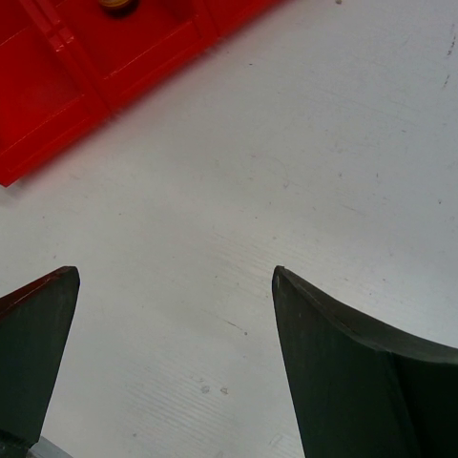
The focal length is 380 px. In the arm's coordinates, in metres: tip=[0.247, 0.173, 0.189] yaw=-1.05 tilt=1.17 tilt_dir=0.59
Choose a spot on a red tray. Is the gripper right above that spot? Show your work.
Red tray: pixel (19, 75)
Where the gripper would land: (213, 309)
Offset right in the picture ≈ -0.204 m
Offset up in the picture ≈ 0.241 m
Picture right, in the arm's axes = (cos(yaw), sin(yaw)) = (cos(-1.05), sin(-1.05)) = (0.498, -0.867)
Picture up, in the arm's axes = (-sin(yaw), cos(yaw)) = (0.867, 0.498)
Move = offset right × picture right + offset up × picture up = -0.204 × (0.498, -0.867) + 0.241 × (0.867, 0.498) = (0.107, 0.297) m
Goal = tip + move = (0.247, 0.173) + (0.107, 0.297) = (0.354, 0.470) m
Length of the move = √(0.107² + 0.297²) = 0.316 m
Lined up (within 0.02 m)? 0.316 ≥ 0.02, so no
